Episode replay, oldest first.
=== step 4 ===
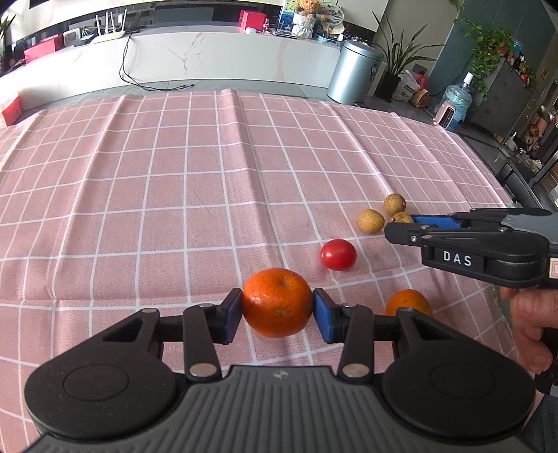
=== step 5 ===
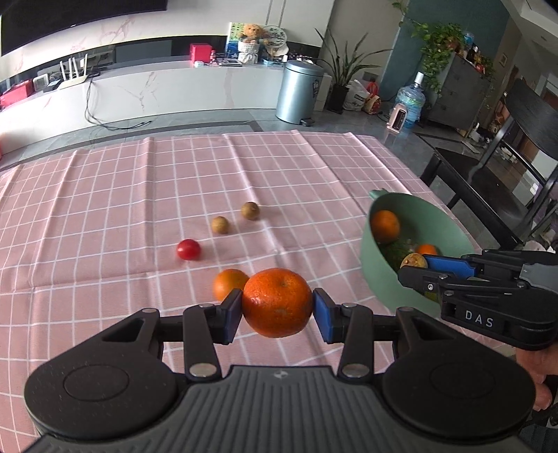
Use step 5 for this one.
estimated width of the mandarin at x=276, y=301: 37 mm
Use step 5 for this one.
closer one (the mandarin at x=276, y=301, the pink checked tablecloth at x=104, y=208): the mandarin
